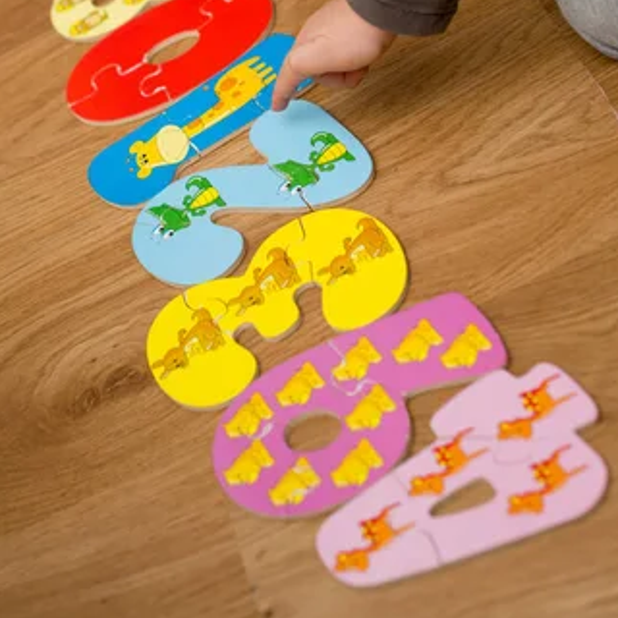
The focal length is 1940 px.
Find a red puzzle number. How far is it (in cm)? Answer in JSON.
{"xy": [170, 80], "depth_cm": 117.2}
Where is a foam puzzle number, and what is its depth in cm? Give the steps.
Position in the image: (352, 398)
Edge pixels: (228, 495), (476, 309)
Size in pixels = √((476 - 228)² + (495 - 309)²) = 310 px
Real size ≈ 15.8 cm
Distance from the camera = focal length · real size / size in pixels = 1940 · 15.8 / 310 = 98.9 cm
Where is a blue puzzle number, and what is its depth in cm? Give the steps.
Position in the image: (267, 186)
Edge pixels: (140, 259), (350, 134)
Size in pixels = √((350 - 140)² + (259 - 134)²) = 244 px
Real size ≈ 13.8 cm
Distance from the camera = focal length · real size / size in pixels = 1940 · 13.8 / 244 = 109.7 cm
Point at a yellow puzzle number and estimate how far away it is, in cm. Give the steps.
Position in the image: (273, 304)
Edge pixels: (153, 373), (393, 234)
Size in pixels = √((393 - 153)² + (373 - 234)²) = 277 px
Real size ≈ 14.9 cm
Distance from the camera = focal length · real size / size in pixels = 1940 · 14.9 / 277 = 104.4 cm
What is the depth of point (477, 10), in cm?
113.7
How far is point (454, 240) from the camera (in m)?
1.039
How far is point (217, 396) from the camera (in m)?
1.017
